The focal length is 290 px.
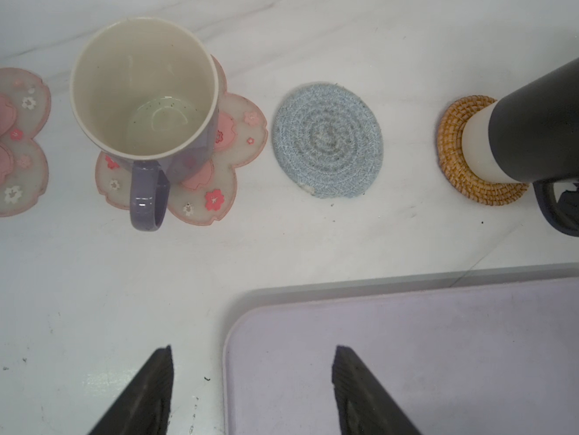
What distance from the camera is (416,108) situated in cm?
31.3

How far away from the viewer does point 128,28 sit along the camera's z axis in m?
0.169

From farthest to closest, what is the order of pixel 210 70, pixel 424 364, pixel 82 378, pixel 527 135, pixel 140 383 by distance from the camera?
1. pixel 424 364
2. pixel 527 135
3. pixel 82 378
4. pixel 210 70
5. pixel 140 383

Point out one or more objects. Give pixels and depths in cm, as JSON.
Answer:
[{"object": "translucent pink flower coaster", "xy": [20, 125], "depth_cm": 22.0}, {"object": "woven tan disc", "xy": [458, 143], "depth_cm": 31.2}]

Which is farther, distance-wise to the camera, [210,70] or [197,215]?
[197,215]

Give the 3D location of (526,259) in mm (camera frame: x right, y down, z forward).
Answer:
(226, 36, 319)

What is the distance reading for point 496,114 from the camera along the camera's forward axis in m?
0.267

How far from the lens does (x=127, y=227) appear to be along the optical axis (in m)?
0.232

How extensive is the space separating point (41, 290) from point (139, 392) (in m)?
0.209

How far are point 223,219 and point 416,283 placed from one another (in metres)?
0.182

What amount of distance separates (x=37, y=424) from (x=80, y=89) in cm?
22.4

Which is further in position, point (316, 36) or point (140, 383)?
point (316, 36)

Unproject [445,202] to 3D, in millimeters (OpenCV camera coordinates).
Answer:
(148, -15, 306)

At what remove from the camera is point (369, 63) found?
30.8 centimetres

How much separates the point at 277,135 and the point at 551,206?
231 millimetres

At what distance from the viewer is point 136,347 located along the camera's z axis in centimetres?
22.4

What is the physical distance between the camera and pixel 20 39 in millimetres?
227

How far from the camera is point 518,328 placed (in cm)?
30.3
